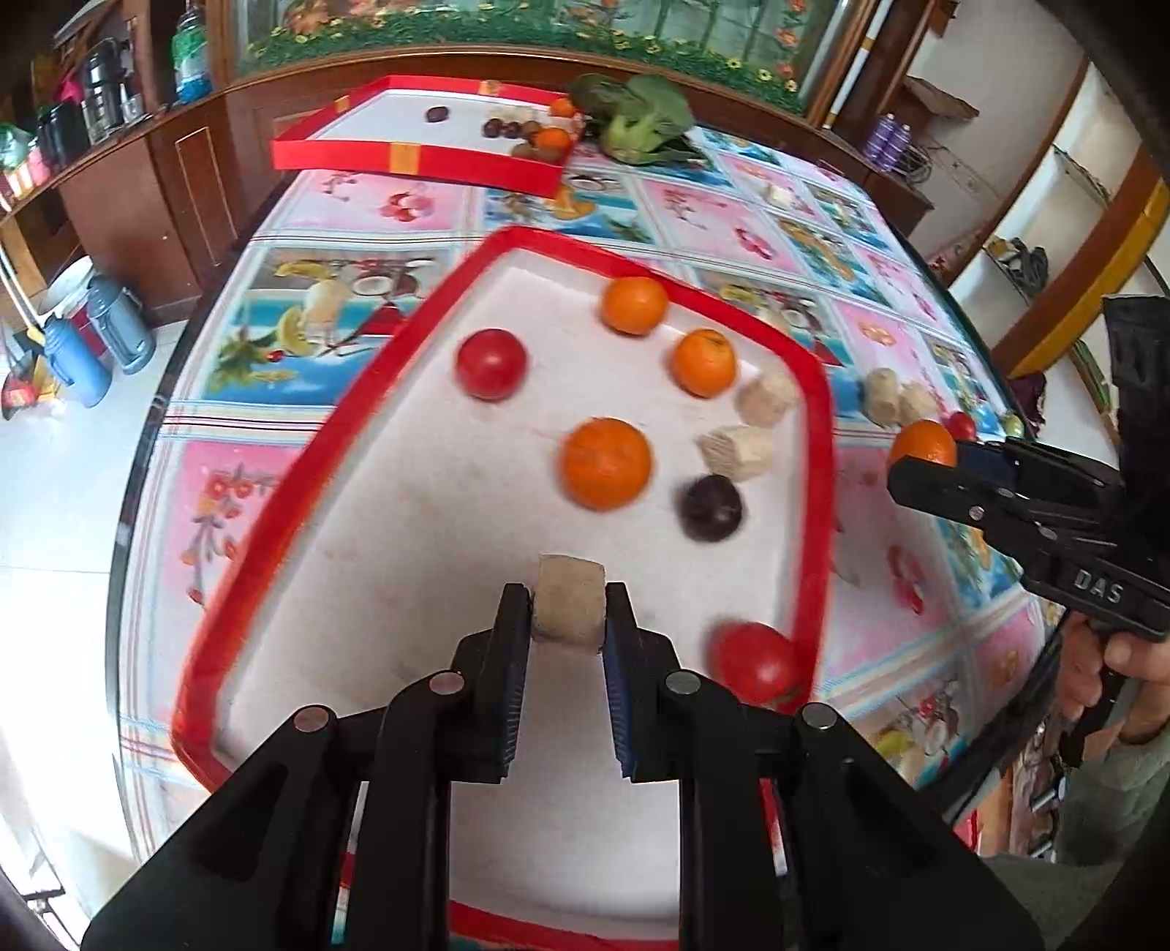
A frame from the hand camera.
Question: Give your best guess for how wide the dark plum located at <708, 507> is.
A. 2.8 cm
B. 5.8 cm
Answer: A.

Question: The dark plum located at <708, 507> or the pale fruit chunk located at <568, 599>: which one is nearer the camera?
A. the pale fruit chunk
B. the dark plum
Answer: A.

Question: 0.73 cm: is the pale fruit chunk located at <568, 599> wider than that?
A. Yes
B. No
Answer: A.

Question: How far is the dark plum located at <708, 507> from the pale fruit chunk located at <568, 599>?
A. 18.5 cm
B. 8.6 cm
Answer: B.

